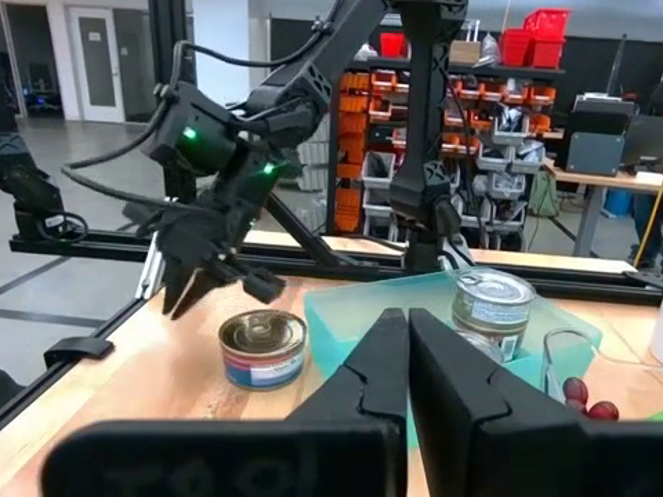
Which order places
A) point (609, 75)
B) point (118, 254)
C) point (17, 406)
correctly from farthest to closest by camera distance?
point (609, 75) > point (118, 254) > point (17, 406)

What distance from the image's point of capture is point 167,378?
1.449ft

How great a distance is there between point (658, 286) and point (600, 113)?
1.571 meters

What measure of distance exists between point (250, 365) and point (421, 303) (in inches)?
8.57

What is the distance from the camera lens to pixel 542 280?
64.4 cm

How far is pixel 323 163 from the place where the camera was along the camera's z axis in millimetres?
2702

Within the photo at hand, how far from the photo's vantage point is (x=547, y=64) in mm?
1884

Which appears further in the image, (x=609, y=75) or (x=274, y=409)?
(x=609, y=75)

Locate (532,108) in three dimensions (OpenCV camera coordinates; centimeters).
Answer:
(90.3, -63.0, 194.3)

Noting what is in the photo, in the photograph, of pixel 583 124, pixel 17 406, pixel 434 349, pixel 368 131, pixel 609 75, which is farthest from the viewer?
pixel 609 75

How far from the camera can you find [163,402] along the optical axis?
41.0 cm

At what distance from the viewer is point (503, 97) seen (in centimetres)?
192.9

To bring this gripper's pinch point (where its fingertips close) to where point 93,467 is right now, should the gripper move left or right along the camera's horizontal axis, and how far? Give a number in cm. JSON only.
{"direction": "left", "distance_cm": 3.7}

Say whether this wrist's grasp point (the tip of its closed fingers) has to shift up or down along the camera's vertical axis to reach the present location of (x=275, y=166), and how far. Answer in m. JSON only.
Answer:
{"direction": "up", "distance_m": 0.101}

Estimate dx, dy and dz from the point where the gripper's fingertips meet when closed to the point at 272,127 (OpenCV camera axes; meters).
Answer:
(-0.074, -0.135, 0.326)

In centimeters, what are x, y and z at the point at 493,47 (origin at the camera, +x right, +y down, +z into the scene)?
(73.4, -90.8, 196.7)

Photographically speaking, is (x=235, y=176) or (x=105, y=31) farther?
(x=105, y=31)

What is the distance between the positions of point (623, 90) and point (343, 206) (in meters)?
3.218

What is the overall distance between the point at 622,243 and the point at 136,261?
3273mm

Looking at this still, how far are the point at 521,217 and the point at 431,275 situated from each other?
1759 millimetres

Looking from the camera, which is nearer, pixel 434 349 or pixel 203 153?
pixel 434 349

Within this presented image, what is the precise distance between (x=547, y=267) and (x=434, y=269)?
0.642 ft

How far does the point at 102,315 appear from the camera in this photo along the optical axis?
217.8 centimetres

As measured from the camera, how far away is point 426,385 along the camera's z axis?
8.0 centimetres

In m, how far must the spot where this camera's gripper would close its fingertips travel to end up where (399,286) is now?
0.431

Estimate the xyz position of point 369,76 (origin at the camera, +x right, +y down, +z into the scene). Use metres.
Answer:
(0.186, -0.830, 2.148)

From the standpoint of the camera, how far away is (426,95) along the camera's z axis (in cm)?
56.1
